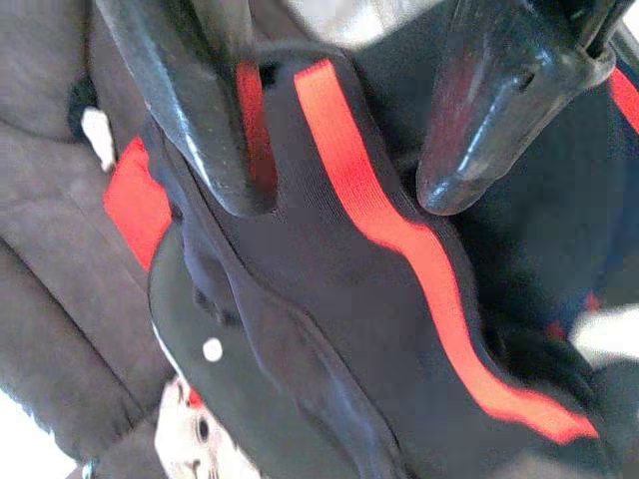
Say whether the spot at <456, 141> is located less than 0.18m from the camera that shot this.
yep
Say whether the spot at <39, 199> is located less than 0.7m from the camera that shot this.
nope
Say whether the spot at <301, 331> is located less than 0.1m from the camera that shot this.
nope
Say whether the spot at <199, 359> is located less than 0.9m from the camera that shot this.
yep
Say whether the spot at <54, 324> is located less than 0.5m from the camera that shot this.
nope
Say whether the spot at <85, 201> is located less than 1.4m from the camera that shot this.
yep
